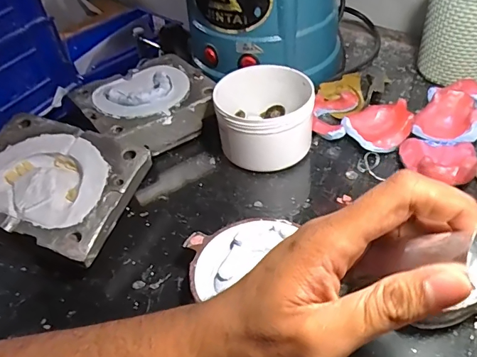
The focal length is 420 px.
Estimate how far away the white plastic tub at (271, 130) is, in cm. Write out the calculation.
Edges: (263, 65), (263, 172)
Real size ≈ 10.6 cm
Size in pixels = 172 - 65 = 107 px
Distance from the camera = focal length * real size / size in pixels = 420 * 10.6 / 107 = 41.6 cm
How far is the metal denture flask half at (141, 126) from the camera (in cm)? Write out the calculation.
Edges: (95, 129), (215, 83)
Real size ≈ 13.3 cm
Size in pixels = sqrt((215 - 95)^2 + (129 - 83)^2) = 129 px
Distance from the camera = focal length * real size / size in pixels = 420 * 13.3 / 129 = 43.3 cm
